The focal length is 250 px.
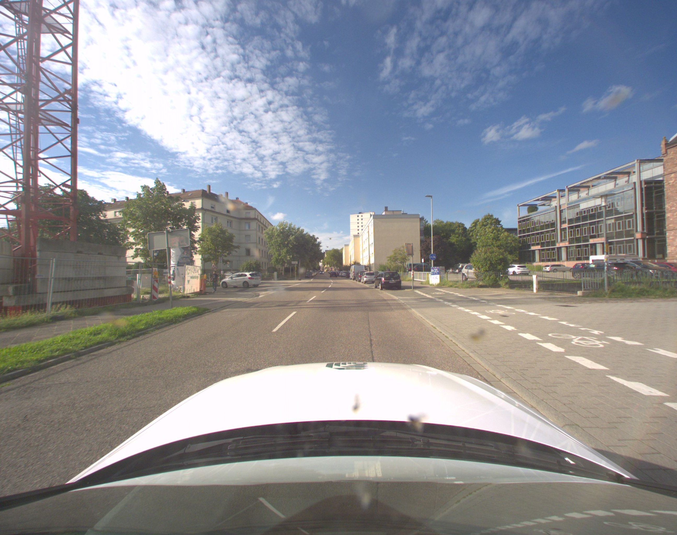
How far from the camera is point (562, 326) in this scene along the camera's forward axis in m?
6.07

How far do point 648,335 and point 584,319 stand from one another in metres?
1.58

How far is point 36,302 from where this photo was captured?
31.0ft

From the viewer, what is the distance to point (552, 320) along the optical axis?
677 cm

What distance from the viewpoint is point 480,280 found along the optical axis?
1933cm

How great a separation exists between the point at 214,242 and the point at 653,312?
36.4 meters

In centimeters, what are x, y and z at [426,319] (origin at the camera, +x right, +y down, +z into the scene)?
(241, 151, 731)

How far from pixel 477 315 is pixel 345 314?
405 centimetres

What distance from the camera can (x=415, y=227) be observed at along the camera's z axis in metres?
67.1

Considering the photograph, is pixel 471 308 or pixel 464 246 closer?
pixel 471 308

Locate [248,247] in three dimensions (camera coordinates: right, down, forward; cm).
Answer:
(-2208, -431, 5889)

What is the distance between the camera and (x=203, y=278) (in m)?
20.2

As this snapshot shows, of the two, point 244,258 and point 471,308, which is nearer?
point 471,308

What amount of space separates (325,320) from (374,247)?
60014 millimetres

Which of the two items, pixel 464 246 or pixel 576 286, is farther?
pixel 464 246

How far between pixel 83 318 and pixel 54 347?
186 inches

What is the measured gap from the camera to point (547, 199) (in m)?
59.4

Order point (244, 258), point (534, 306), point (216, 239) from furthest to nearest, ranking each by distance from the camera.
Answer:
1. point (244, 258)
2. point (216, 239)
3. point (534, 306)

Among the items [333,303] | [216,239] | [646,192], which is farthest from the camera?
[646,192]

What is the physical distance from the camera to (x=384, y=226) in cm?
6689

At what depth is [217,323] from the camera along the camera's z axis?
25.6ft

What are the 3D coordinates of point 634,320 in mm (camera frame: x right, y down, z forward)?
(7350, 1368, 6399)

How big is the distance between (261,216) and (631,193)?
71.1m
